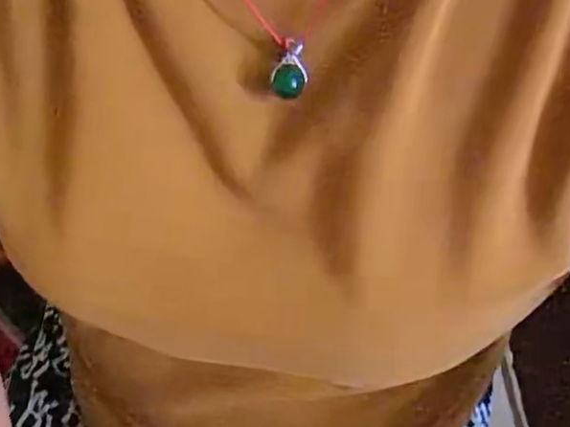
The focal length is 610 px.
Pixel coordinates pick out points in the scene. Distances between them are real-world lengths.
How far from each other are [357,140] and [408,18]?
39 mm

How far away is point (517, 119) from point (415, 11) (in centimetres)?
4.5

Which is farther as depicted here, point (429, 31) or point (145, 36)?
point (145, 36)

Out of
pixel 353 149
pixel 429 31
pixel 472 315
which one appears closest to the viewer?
pixel 429 31

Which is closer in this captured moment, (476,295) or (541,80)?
(541,80)

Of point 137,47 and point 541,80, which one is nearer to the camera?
point 541,80

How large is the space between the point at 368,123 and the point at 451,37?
0.035 meters

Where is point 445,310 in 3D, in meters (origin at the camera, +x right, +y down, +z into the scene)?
(0.057, 0.035, 0.220)

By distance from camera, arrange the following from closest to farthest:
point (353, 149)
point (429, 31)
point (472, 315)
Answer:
1. point (429, 31)
2. point (353, 149)
3. point (472, 315)

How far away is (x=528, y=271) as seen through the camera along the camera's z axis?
0.685 ft

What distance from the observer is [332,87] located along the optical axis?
19.1 cm

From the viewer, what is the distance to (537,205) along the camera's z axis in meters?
0.200

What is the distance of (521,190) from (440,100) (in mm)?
41

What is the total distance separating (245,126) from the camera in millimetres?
206

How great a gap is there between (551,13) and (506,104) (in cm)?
2.7

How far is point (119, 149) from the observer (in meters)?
0.215

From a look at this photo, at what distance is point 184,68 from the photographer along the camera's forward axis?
203 millimetres

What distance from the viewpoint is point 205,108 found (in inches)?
8.15

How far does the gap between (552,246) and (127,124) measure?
0.491 feet

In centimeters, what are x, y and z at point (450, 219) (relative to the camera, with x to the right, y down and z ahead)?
(5.4, 0.2, 20.2)

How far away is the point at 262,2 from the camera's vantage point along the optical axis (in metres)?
0.188

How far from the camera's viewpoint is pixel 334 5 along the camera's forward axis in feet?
0.597

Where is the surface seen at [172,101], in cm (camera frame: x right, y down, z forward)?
(-3.8, -3.9, 20.8)
